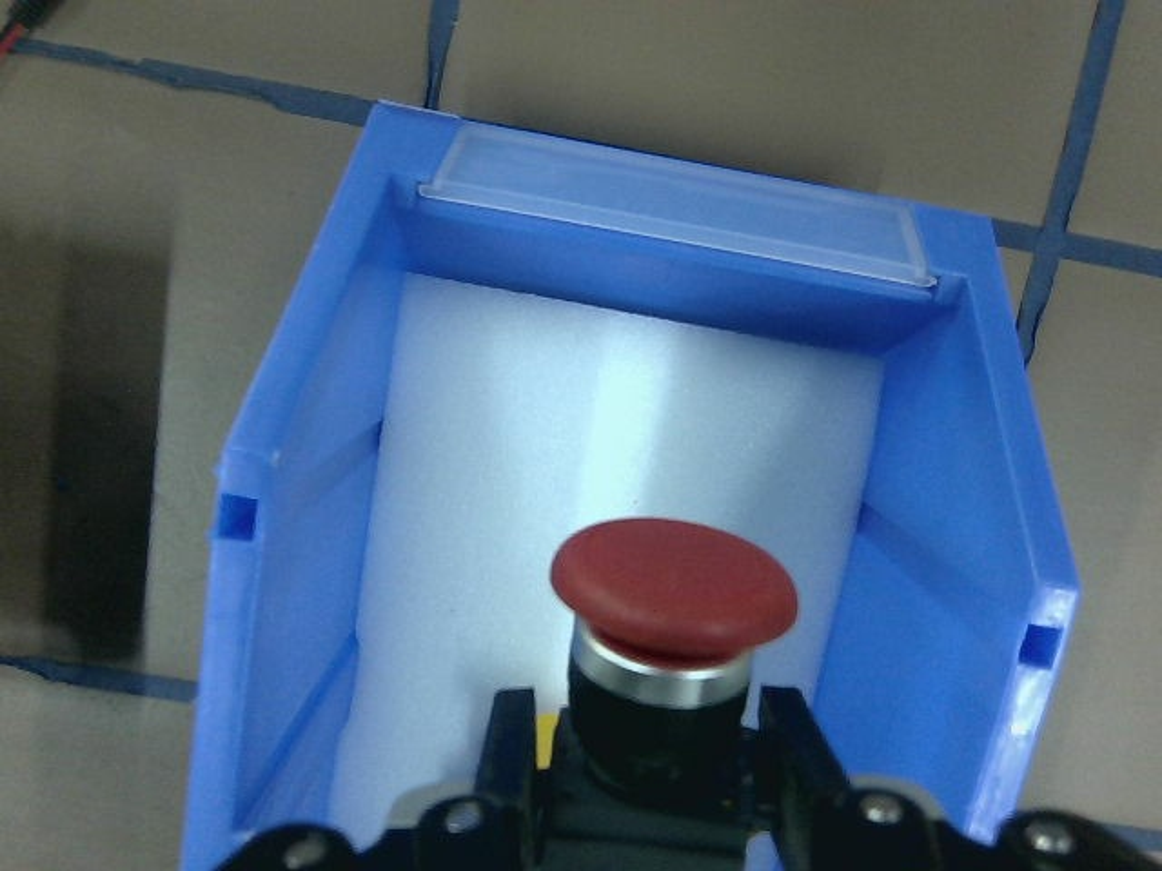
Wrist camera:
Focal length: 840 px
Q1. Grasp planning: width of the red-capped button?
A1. 4.1 cm

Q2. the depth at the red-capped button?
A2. 14.0 cm

